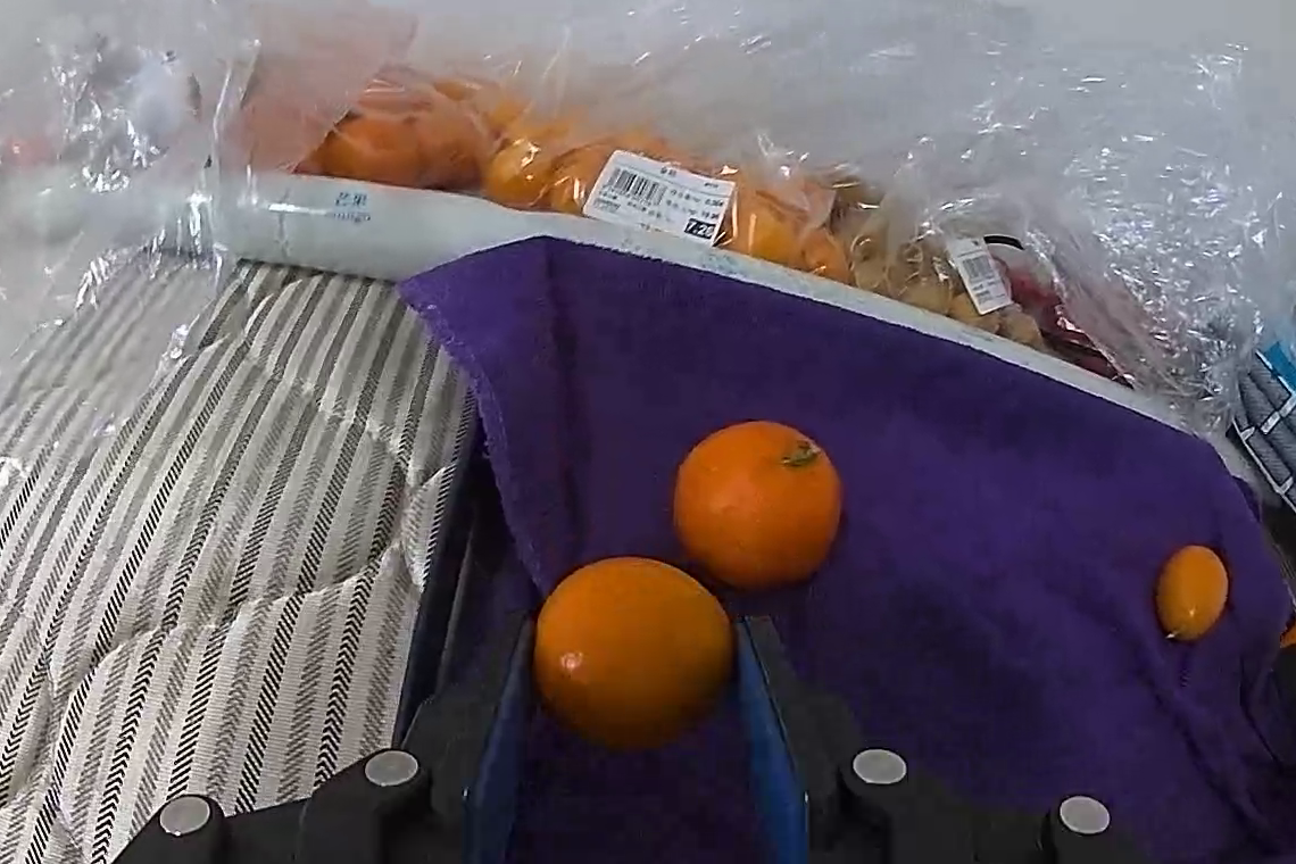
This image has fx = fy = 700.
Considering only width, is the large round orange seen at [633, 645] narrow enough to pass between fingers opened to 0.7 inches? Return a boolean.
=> false
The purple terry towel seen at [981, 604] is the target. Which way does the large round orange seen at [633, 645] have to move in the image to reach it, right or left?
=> right
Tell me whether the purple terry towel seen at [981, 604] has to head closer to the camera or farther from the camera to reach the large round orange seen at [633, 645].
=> closer
